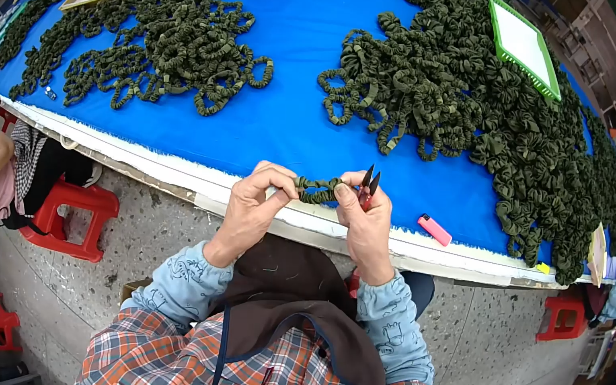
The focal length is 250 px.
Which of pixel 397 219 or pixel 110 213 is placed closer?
pixel 397 219

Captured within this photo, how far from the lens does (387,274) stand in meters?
0.294

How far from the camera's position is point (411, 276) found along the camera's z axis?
0.550m

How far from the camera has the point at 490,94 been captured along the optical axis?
48.1 centimetres

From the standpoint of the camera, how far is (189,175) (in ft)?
1.246

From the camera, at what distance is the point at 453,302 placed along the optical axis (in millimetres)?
1197

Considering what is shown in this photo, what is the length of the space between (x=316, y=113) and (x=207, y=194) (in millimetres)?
243

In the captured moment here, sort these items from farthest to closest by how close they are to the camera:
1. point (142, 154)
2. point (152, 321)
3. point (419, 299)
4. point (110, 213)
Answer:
point (110, 213), point (419, 299), point (142, 154), point (152, 321)

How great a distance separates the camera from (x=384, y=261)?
0.289 meters

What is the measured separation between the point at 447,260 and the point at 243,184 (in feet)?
1.269

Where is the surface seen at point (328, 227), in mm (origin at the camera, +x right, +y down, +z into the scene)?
(33, 56, 389)

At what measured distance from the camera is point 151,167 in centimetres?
37.3

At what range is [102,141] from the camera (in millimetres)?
366

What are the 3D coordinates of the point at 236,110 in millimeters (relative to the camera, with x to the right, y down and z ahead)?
(-130, -149, 420)

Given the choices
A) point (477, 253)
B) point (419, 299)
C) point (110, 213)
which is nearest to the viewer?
point (477, 253)

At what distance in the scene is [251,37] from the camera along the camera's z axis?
47.3 cm

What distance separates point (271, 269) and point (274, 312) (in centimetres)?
25.9

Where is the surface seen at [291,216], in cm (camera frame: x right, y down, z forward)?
(-2.6, 3.7, 38.0)

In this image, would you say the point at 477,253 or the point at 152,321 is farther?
the point at 477,253

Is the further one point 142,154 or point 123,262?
point 123,262

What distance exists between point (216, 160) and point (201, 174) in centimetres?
3.4

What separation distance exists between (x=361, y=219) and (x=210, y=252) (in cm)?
18.7

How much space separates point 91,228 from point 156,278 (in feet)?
3.413
